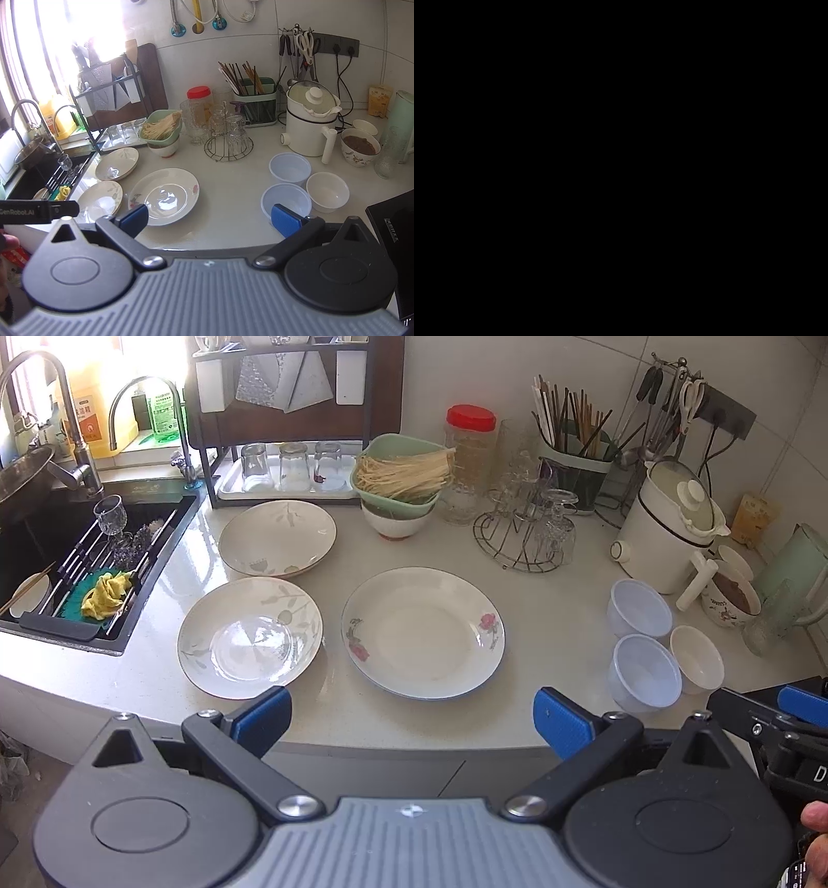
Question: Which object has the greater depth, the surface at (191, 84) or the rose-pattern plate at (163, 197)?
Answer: The more distant is the surface at (191, 84).

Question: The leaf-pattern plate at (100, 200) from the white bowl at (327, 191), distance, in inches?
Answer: 26.9 inches or so.

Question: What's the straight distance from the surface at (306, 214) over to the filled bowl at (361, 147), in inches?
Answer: It's about 13.6 inches.

